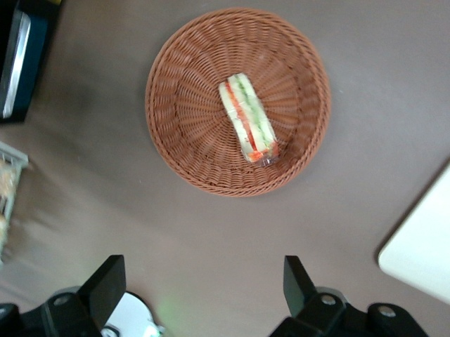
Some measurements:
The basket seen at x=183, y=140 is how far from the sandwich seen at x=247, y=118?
152 millimetres

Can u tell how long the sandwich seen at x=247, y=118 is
162 millimetres

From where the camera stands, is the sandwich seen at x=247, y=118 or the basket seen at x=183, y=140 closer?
The sandwich

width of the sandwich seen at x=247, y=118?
48 millimetres

